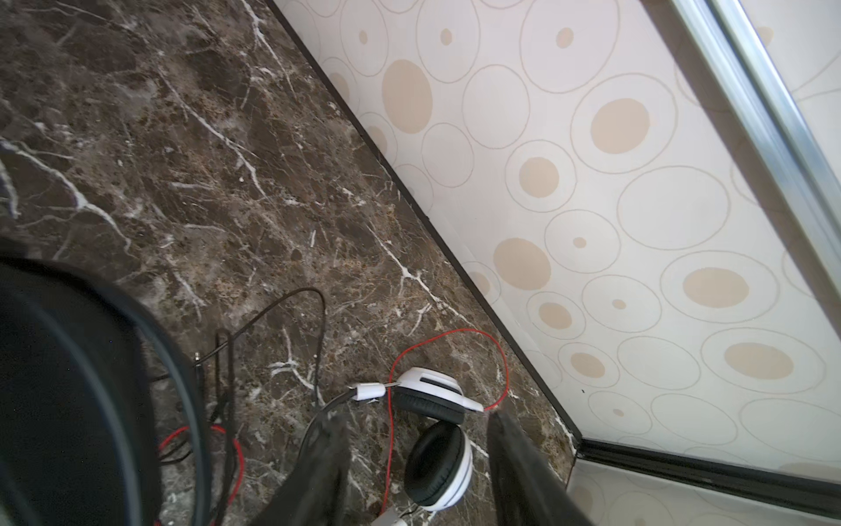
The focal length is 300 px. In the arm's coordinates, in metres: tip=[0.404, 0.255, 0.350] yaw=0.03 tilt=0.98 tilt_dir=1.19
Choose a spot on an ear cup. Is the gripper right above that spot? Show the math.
Ear cup: pixel (433, 461)
Going straight down, the gripper lands at: (277, 403)
Error right in the picture: about 0.181 m
Error up in the picture: about -0.064 m
Picture right, in the arm's axes = (cos(yaw), sin(yaw)) = (cos(0.03), sin(0.03)) = (1.000, 0.030)
Picture up, in the arm's axes = (-sin(yaw), cos(yaw)) = (-0.030, 1.000)
Move = error right * picture right + error up * picture up = 0.181 * (1.000, 0.030) + (-0.064) * (-0.030, 1.000) = (0.183, -0.059) m
Target = tip + move = (0.404, 0.255) + (0.183, -0.059) = (0.587, 0.196) m
Distance to move = sqrt(0.183^2 + (-0.059)^2) = 0.192 m
Lined up (within 0.02 m)? 0.192 >= 0.02, so no
